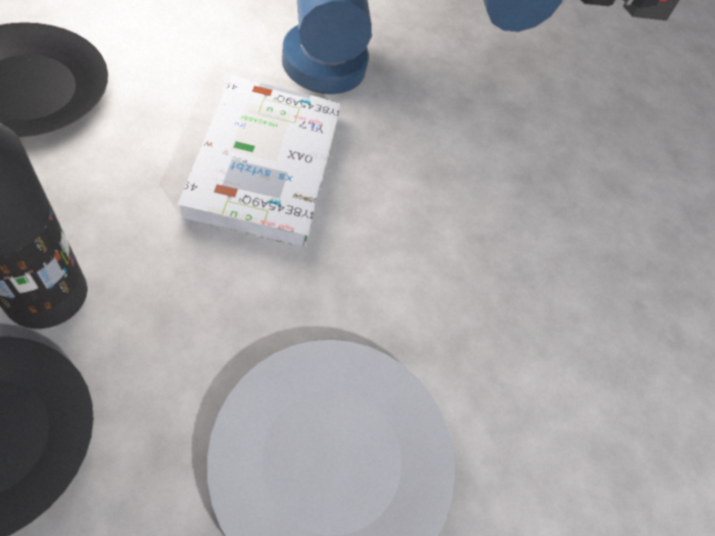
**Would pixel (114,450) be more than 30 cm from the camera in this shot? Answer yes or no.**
Yes.

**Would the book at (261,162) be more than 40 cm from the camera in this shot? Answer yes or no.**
Yes.

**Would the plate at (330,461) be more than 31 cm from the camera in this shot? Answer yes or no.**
Yes.

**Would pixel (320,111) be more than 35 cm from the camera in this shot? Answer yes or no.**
Yes.

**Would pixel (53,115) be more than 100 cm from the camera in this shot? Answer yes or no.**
No.

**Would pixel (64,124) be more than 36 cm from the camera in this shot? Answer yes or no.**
Yes.

